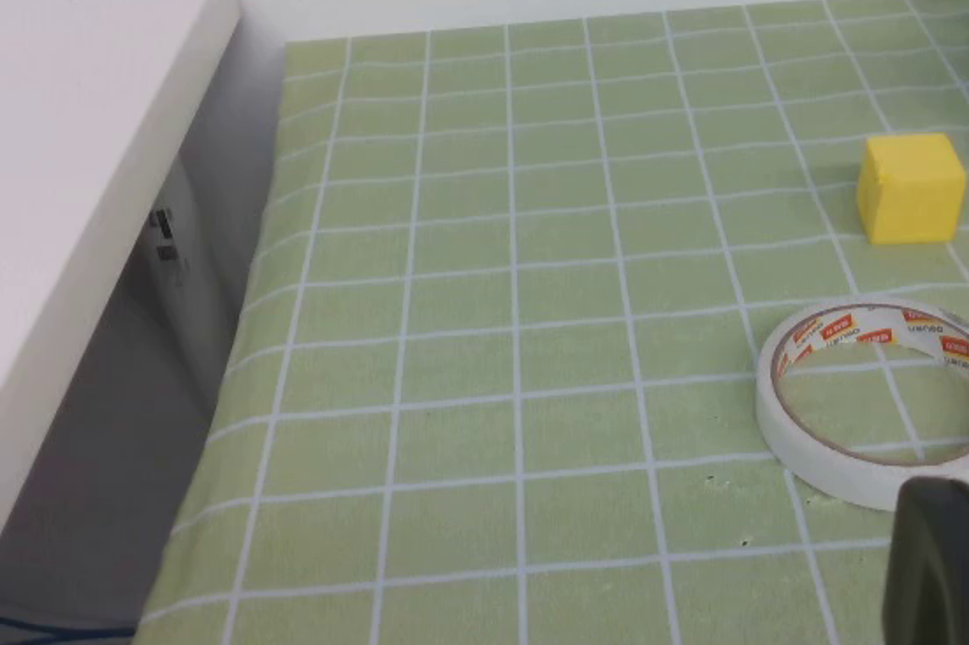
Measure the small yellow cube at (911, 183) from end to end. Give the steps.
True span: about 5.0 cm
Edge pixels: (911, 136), (911, 241)
Span in the image = 241 - 136 = 105 px
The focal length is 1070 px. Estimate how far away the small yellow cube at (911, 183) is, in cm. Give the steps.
Distance from the camera = focal length * true span / span in the image = 1070 * 5.0 / 105 = 51.0 cm
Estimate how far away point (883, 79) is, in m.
0.632
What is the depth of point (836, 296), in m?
0.484
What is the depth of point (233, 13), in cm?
68.3
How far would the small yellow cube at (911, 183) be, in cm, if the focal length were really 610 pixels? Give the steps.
Distance from the camera = focal length * true span / span in the image = 610 * 5.0 / 105 = 29.0 cm
